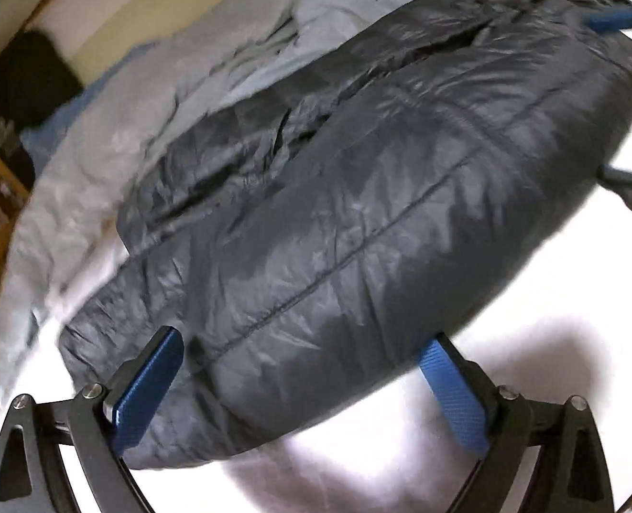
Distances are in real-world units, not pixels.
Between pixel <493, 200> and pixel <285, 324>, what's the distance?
0.08 meters

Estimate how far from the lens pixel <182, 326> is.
0.12 meters

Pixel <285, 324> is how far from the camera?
0.10 meters

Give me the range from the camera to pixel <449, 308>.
0.10 meters

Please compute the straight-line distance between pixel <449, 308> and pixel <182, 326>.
0.11 meters

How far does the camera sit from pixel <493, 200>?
0.08 meters

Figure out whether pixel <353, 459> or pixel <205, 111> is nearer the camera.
pixel <353, 459>

